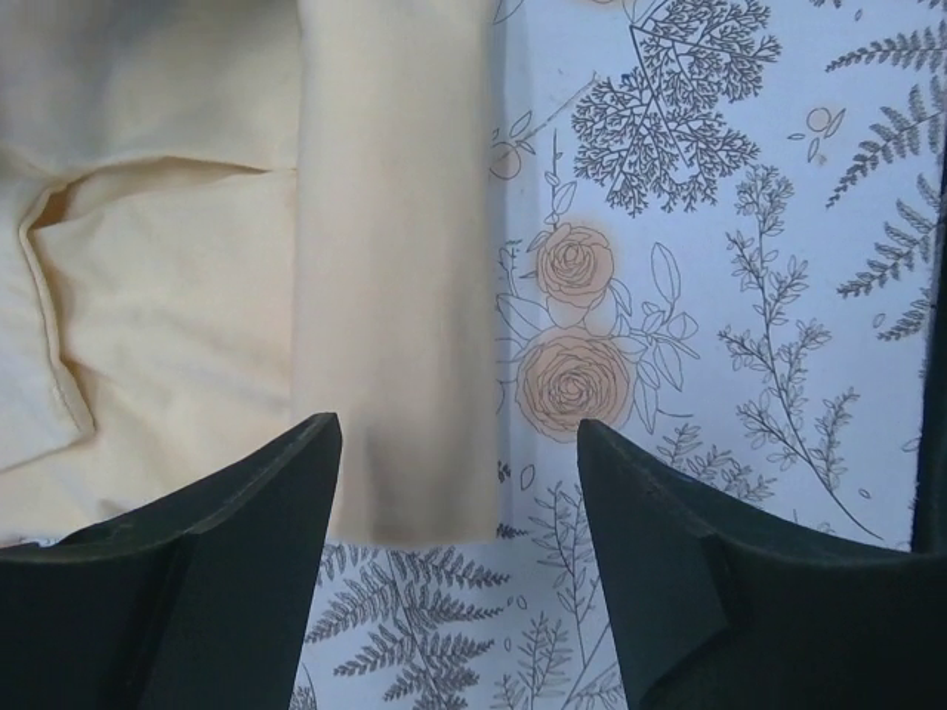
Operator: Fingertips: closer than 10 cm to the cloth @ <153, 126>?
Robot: No
